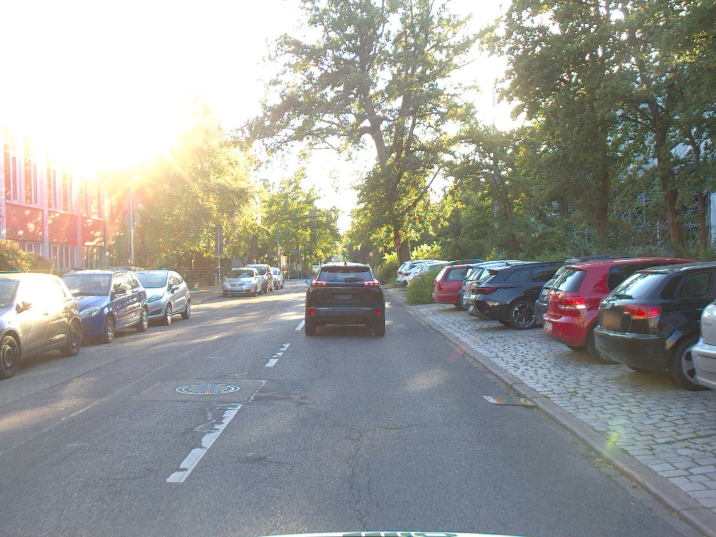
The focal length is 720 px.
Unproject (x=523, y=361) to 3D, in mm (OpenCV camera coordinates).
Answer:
(2631, 1404, 11449)

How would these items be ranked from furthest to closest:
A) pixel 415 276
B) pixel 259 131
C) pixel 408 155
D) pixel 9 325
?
1. pixel 408 155
2. pixel 259 131
3. pixel 415 276
4. pixel 9 325

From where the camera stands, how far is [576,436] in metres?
6.89

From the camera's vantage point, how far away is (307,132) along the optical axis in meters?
43.6

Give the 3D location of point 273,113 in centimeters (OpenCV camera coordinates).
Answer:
(-518, -904, 4412)

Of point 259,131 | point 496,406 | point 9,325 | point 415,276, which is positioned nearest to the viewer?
point 496,406

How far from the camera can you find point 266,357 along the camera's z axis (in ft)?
38.8

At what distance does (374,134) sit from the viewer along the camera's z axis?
46.2 m

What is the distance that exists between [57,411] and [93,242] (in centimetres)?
3781

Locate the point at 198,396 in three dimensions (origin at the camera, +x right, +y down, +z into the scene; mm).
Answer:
(-1781, 1369, 8113)

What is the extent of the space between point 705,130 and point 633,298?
12.1 meters

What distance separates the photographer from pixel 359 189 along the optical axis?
48.2 metres

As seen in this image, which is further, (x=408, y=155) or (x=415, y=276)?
(x=408, y=155)

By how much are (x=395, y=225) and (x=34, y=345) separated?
3662 cm

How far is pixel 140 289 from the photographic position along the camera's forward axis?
17.5 meters

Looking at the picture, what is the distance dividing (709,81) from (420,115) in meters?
30.5

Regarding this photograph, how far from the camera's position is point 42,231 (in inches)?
1407

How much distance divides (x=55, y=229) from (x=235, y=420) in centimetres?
3379

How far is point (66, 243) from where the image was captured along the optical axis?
39107 mm

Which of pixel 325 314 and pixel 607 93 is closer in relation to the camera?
pixel 325 314

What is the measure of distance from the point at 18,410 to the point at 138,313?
960 cm

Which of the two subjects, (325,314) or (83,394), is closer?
(83,394)

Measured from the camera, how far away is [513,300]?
53.4 ft
